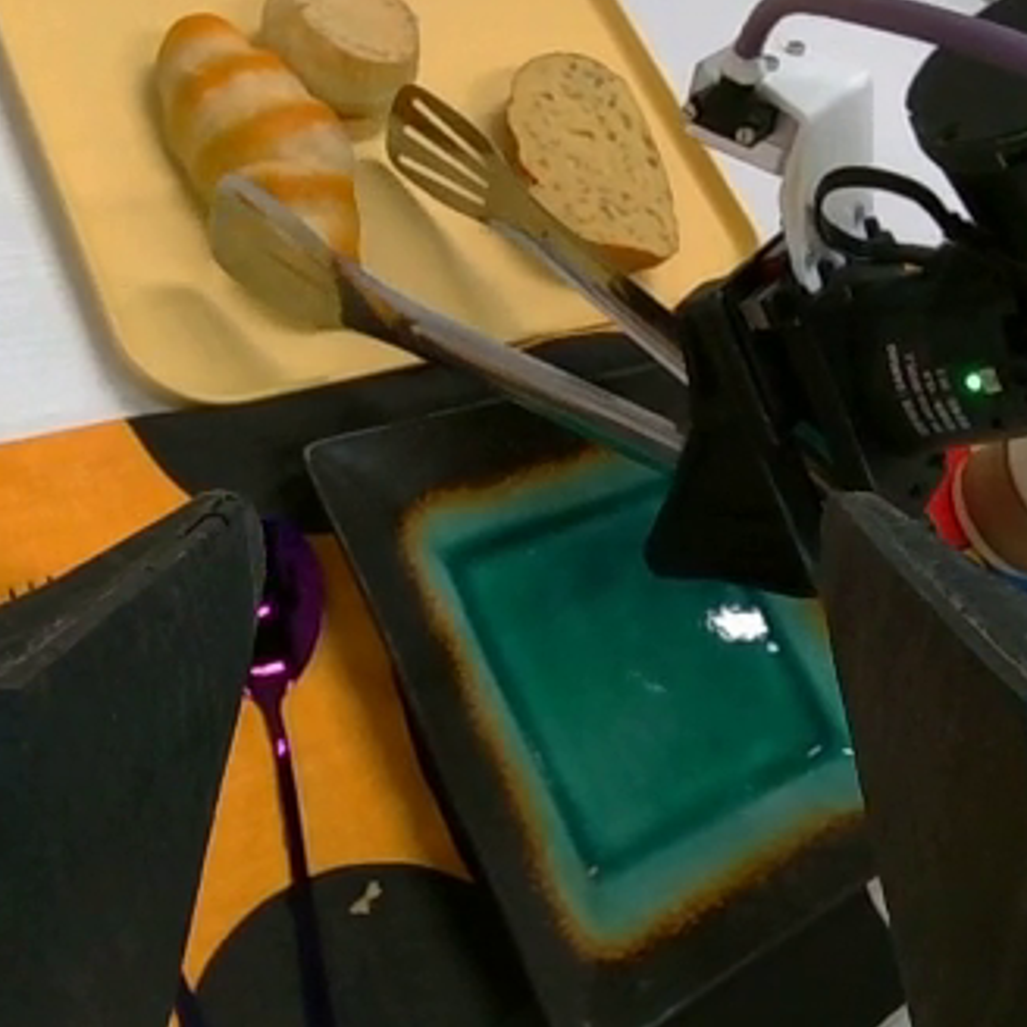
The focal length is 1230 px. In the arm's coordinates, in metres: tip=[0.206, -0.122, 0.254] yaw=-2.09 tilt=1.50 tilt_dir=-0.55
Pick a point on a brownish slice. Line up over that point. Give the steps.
Brownish slice: at (590, 161)
Where the gripper would land: (158, 904)
Gap right in the image ≈ 0.120 m
Gap up in the image ≈ 0.313 m
Image right, in the arm's axes = (cos(yaw), sin(yaw)) = (cos(-2.09), sin(-2.09)) = (-0.496, -0.868)
Image up, in the arm's axes = (-sin(yaw), cos(yaw)) = (0.868, -0.496)
Move = gap right × image right + gap up × image up = 0.120 × (-0.496, -0.868) + 0.313 × (0.868, -0.496) = (0.212, -0.259) m
Goal = tip + move = (0.206, -0.122) + (0.212, -0.259) = (0.418, -0.381) m
Distance to move = √(0.212² + (-0.259)²) = 0.335 m
Lined up to begin with (within 0.02 m)? 0.335 ≥ 0.02, so no
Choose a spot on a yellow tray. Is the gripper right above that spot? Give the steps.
Yellow tray: at (82, 1)
Where the gripper would land: (158, 904)
Gap right in the image ≈ -0.094 m
Gap up in the image ≈ 0.323 m
Image right, in the arm's axes = (cos(yaw), sin(yaw)) = (cos(-2.09), sin(-2.09)) = (-0.496, -0.868)
Image up, in the arm's axes = (-sin(yaw), cos(yaw)) = (0.868, -0.496)
Move = gap right × image right + gap up × image up = -0.094 × (-0.496, -0.868) + 0.323 × (0.868, -0.496) = (0.327, -0.079) m
Goal = tip + move = (0.206, -0.122) + (0.327, -0.079) = (0.533, -0.201) m
Distance to move = √(0.327² + (-0.079)²) = 0.336 m
Lined up (within 0.02 m)? 0.336 ≥ 0.02, so no
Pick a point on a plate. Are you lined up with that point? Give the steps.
Plate: at (637, 740)
Where the gripper would land: (158, 904)
Gap right in the image ≈ 0.147 m
Gap up in the image ≈ 0.067 m
Image right, in the arm's axes = (cos(yaw), sin(yaw)) = (cos(-2.09), sin(-2.09)) = (-0.496, -0.868)
Image up, in the arm's axes = (-sin(yaw), cos(yaw)) = (0.868, -0.496)
Move = gap right × image right + gap up × image up = 0.147 × (-0.496, -0.868) + 0.067 × (0.868, -0.496) = (-0.015, -0.161) m
Goal = tip + move = (0.206, -0.122) + (-0.015, -0.161) = (0.191, -0.283) m
Distance to move = √((-0.015)² + (-0.161)²) = 0.162 m
Lined up (within 0.02 m)? 0.162 ≥ 0.02, so no
